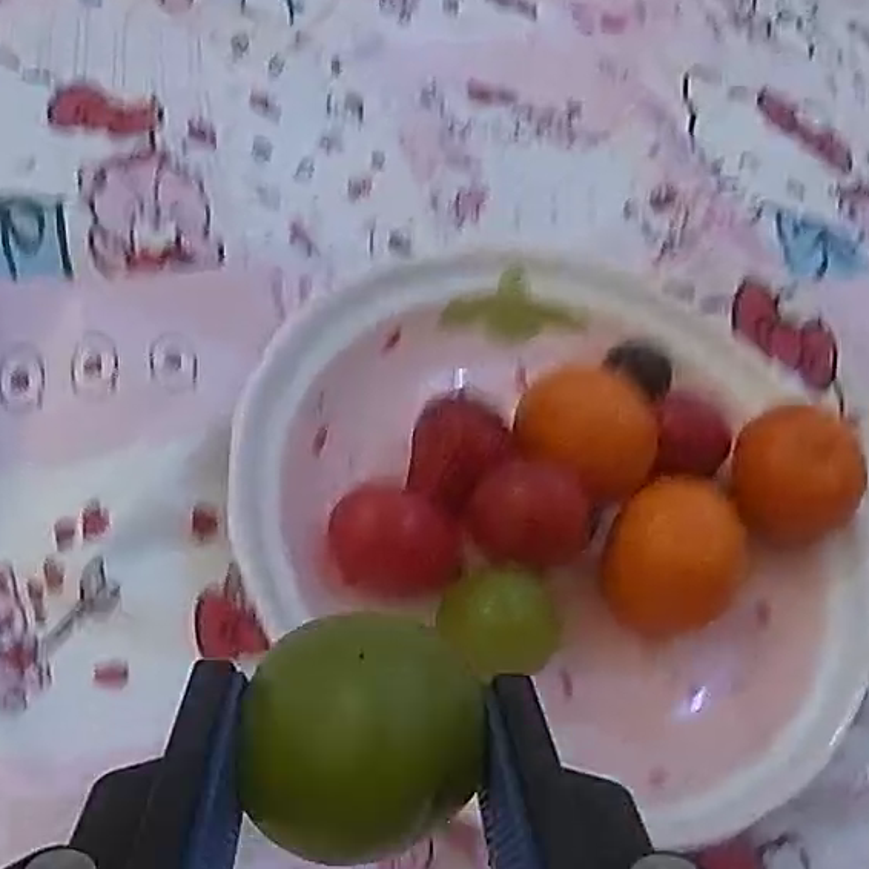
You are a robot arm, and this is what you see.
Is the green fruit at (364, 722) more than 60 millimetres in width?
no

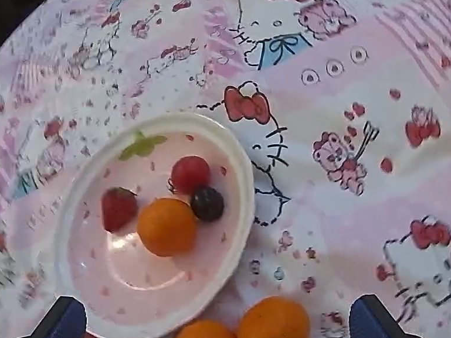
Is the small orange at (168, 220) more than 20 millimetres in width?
yes

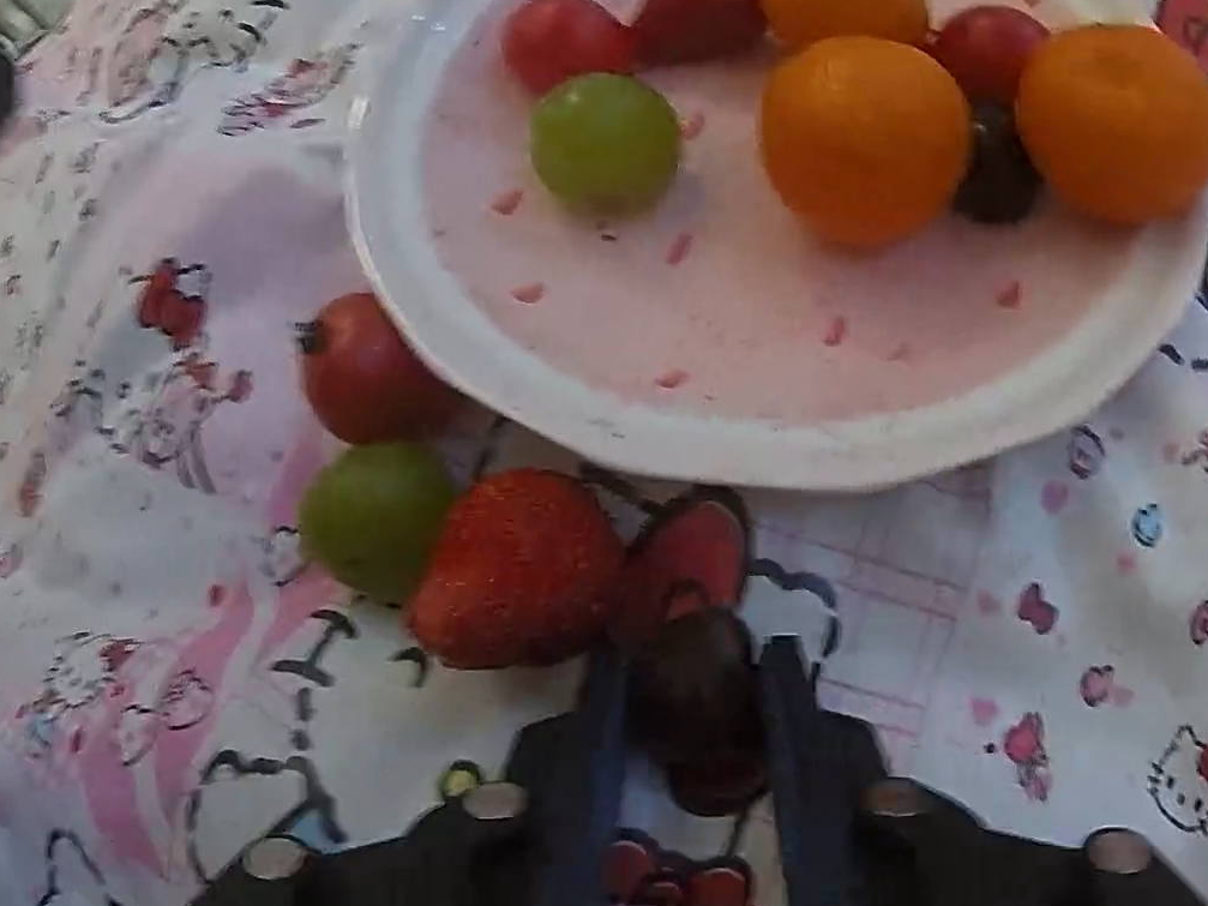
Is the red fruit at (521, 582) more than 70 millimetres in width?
no

